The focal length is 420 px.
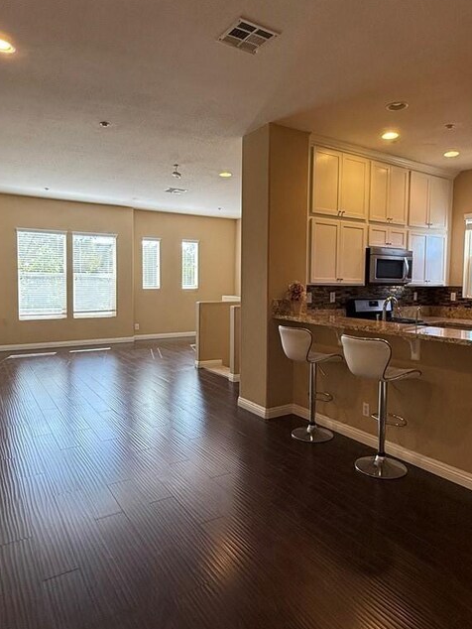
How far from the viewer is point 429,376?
3096mm

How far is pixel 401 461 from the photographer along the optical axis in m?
3.31

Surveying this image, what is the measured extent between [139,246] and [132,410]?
5.65 meters

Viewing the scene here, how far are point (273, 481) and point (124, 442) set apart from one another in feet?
4.80

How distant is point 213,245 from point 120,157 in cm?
538

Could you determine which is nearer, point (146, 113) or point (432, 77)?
point (432, 77)

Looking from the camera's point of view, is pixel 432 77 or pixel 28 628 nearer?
pixel 28 628

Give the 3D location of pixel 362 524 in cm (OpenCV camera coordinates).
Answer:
(76, 124, 248)

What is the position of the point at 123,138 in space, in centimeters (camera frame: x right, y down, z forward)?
(-122, -192, 459)

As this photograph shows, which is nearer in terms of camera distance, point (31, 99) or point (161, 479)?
point (161, 479)

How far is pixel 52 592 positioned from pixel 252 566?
94 cm

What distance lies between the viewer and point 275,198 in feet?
13.6

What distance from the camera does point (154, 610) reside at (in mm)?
1874

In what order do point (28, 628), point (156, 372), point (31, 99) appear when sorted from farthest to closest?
point (156, 372), point (31, 99), point (28, 628)

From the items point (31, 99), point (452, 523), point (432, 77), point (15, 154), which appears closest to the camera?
point (452, 523)

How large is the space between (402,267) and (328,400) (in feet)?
7.22

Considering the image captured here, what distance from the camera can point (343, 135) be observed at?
4.30m

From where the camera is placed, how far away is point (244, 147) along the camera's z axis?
448 cm

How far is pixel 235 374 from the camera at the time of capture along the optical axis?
6066 mm

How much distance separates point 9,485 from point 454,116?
15.4 ft

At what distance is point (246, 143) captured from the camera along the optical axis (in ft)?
14.6

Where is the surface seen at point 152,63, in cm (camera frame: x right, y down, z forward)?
(-58, -176, 292)

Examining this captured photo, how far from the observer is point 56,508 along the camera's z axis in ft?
8.93
